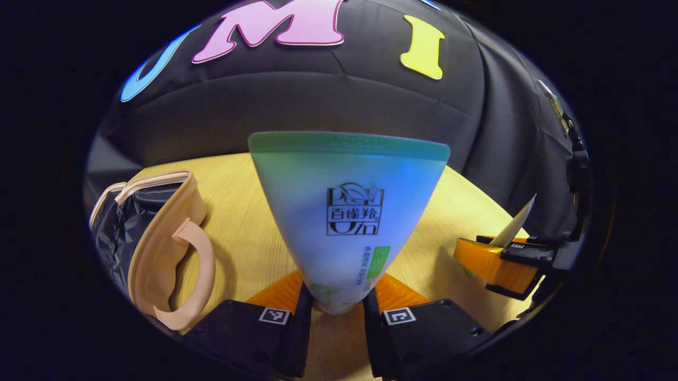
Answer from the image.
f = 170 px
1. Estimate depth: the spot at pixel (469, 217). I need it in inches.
Roughly 9.3 inches.
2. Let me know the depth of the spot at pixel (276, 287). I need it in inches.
Looks like 3.7 inches.
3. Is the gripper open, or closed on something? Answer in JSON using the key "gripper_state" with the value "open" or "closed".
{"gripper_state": "closed"}
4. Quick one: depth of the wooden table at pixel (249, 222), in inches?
About 8.1 inches from the camera.
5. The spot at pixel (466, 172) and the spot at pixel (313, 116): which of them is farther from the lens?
The spot at pixel (466, 172) is more distant.
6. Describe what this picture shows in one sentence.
A gripper with orange and black fingers holds a white and green squeeze tube over a wooden table, with a pink-trimmed bag to the left and colorful letters on a dark cloth behind.
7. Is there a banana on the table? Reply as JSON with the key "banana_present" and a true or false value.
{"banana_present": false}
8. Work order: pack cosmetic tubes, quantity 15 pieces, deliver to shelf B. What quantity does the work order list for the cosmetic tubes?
15 pieces
